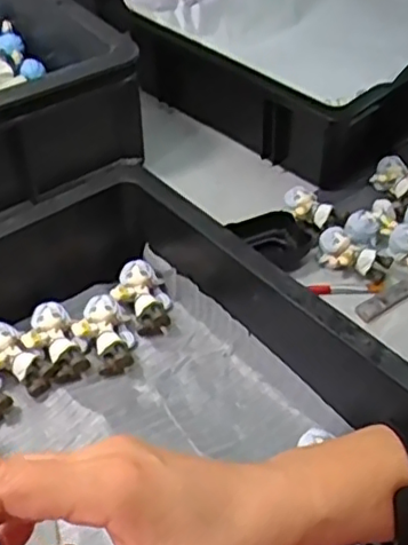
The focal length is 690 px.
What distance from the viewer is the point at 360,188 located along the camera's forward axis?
0.628 m

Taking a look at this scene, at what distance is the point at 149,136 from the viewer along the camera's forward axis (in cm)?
70.9

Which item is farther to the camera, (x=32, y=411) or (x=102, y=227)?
(x=102, y=227)

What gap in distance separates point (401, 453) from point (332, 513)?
44 mm

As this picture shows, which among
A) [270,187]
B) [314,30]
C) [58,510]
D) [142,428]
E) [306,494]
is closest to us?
[58,510]

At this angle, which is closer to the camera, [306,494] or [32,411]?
[306,494]

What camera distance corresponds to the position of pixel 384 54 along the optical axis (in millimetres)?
757

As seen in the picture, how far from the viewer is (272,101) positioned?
1.986 feet

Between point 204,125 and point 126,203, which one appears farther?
point 204,125

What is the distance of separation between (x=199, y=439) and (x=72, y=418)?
8.8cm

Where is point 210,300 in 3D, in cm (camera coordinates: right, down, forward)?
(0.5, 2.1, 50.5)

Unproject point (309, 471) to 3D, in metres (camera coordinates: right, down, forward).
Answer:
(0.042, 0.079, 0.268)

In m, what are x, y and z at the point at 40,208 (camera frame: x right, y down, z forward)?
(-0.115, -0.044, 0.498)

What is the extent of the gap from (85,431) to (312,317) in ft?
0.557

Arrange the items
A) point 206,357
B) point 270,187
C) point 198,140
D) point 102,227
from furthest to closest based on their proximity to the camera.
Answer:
point 198,140
point 270,187
point 102,227
point 206,357

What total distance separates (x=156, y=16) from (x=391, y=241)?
0.343 meters

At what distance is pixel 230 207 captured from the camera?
2.066 feet

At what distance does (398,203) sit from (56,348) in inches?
12.26

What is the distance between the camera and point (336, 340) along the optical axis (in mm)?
414

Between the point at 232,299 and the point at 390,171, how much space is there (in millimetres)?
216

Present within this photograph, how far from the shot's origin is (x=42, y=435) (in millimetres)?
459

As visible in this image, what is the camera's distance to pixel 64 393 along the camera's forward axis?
1.566 ft

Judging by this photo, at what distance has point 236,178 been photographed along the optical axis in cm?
65.6
